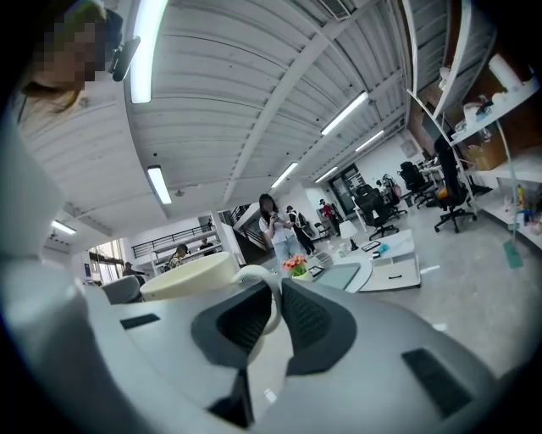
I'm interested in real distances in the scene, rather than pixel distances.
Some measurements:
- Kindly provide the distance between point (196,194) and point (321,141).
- 3.97 metres
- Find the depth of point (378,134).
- 3.25 metres
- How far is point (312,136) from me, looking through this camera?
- 3.03 metres
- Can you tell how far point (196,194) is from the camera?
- 3.38 metres
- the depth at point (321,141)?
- 3.33 metres
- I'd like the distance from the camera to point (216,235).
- 4.02 metres
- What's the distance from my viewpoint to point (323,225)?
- 5.42 metres
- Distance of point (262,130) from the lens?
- 2.03 metres
